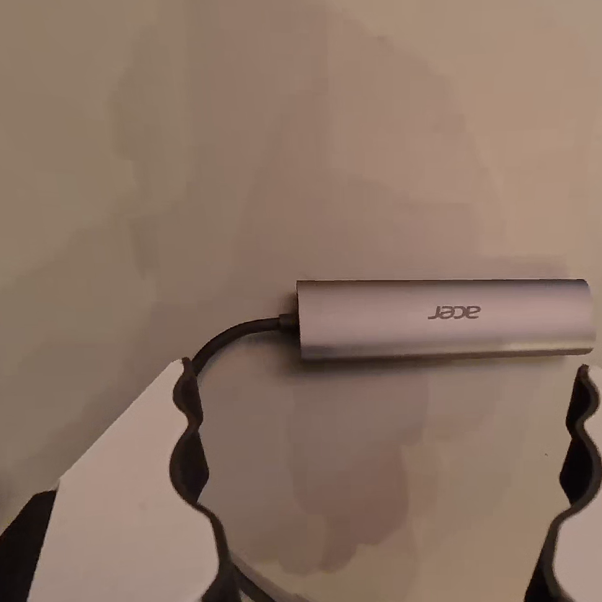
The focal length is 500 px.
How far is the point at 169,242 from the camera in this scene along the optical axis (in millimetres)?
193

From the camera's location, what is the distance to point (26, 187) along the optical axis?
19.6 cm

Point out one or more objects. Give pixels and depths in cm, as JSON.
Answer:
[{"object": "table", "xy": [45, 69], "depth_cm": 20.4}]

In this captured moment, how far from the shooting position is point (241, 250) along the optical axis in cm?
19.3

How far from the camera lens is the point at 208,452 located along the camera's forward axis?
178 mm

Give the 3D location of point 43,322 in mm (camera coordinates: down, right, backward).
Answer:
(10, -85, -187)

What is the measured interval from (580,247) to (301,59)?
12.8cm

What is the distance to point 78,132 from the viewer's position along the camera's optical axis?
20.0 centimetres

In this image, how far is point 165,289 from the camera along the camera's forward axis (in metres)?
0.190

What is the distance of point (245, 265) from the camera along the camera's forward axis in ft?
0.630

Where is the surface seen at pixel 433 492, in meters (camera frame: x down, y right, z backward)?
(0.073, 0.050, -0.175)

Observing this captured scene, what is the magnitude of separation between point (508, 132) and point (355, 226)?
73 millimetres

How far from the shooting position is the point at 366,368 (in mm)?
185
